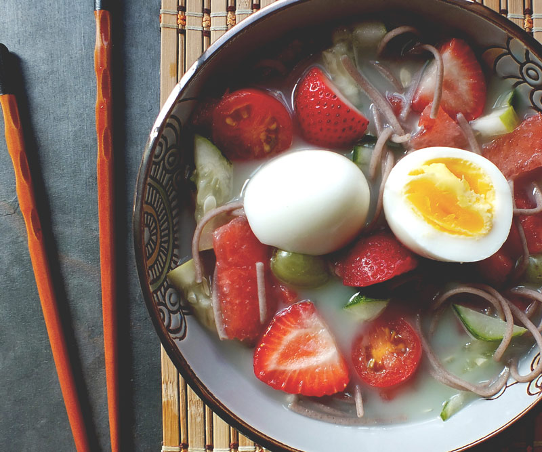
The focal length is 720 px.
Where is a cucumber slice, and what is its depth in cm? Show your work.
Pixel: (210, 183)
Endpoints: (209, 140), (210, 247)
Size in pixels = sqrt((210 - 209)^2 + (247 - 140)^2) = 107 px
True size ≈ 4.5 cm
Distance = focal length * true size / size in pixels = 720 * 4.5 / 107 = 30.3 cm
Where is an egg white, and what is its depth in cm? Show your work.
Pixel: (427, 232)
Endpoints: (384, 191), (507, 232)
Size in pixels = sqrt((507 - 384)^2 + (232 - 191)^2) = 130 px
True size ≈ 5.2 cm
Distance = focal length * true size / size in pixels = 720 * 5.2 / 130 = 28.8 cm
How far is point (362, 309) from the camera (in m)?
0.30
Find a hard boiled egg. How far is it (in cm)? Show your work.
Pixel: (448, 204)
Endpoints: (386, 182), (509, 227)
Size in pixels = sqrt((509 - 386)^2 + (227 - 182)^2) = 131 px
True size ≈ 5.3 cm
Distance = focal length * true size / size in pixels = 720 * 5.3 / 131 = 29.1 cm
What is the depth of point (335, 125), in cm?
30.0
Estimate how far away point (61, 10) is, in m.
0.34
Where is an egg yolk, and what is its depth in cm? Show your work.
Pixel: (452, 196)
Endpoints: (408, 174), (492, 217)
Size in pixels = sqrt((492 - 408)^2 + (217 - 174)^2) = 94 px
True size ≈ 3.8 cm
Distance = focal length * true size / size in pixels = 720 * 3.8 / 94 = 29.1 cm
